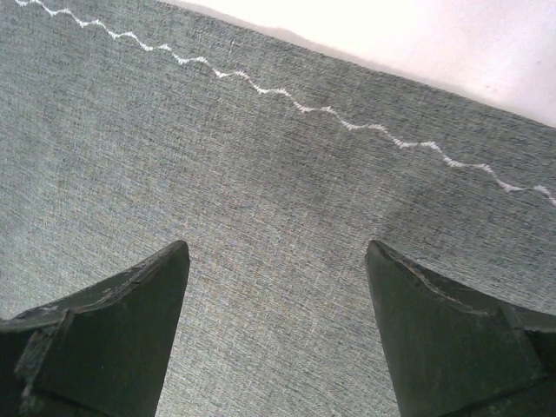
the spot at pixel x=142, y=180 camera depth (cm): 23.1
camera-to-spot at pixel x=187, y=332 distance (cm): 23.8
point-to-point distance the spot at pixel x=309, y=225–the spot at pixel x=314, y=286 (cm): 3.7
foreground pick, the spot at pixel x=530, y=64 vs the spot at pixel x=314, y=286: spot at pixel x=530, y=64
camera range to the spot at pixel x=480, y=122 (cm): 15.8
viewer distance to the spot at pixel x=309, y=225 (cm): 19.6
